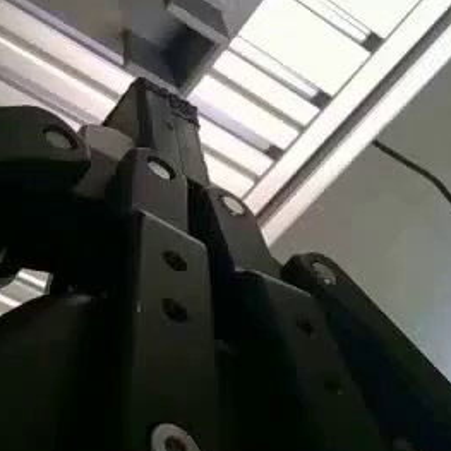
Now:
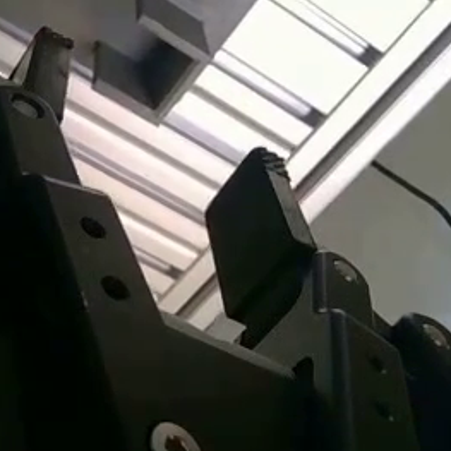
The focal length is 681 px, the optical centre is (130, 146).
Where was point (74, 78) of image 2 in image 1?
[103, 62]
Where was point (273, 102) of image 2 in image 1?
[283, 84]
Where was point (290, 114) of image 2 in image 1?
[299, 95]
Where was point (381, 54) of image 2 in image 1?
[382, 40]
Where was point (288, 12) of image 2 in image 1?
[298, 2]
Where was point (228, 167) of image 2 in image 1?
[240, 144]
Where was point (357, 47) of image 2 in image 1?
[360, 34]
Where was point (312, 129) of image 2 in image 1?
[319, 110]
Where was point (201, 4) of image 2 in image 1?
out of view
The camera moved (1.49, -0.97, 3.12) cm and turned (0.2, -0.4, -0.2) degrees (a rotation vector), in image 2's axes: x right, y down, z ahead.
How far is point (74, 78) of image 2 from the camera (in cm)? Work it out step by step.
Same point in image 1: (103, 62)
Lens distortion: small
Corrected for the turn = (103, 62) rotated by (-0.2, 0.4, 0.2) degrees = (108, 64)
Shift in x = 108 - 74 = 34 px
Pixels from centre = 108 - 130 = -22 px
Depth = (focal length · move right - pixels from centre · move ahead) / shift = (681 · 1.49 - (-22) · 3.12) / 34 = (1014.69 - (-68.64)) / 34 = 1083.33 / 34 = 31.9 cm
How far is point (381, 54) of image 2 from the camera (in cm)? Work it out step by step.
Same point in image 1: (382, 40)
Lens distortion: small
Corrected for the turn = (382, 40) rotated by (-0.2, 0.4, 0.2) degrees = (388, 43)
Shift in y = 43 - 54 = -11 px
Pixels from centre = 43 - 146 = -103 px
Depth = (focal length · move down - pixels from centre · move ahead) / shift = (681 · (-0.97) - (-103) · 3.12) / (-11) = (-660.57 - (-321.36)) / (-11) = -339.21 / (-11) = 30.8 cm
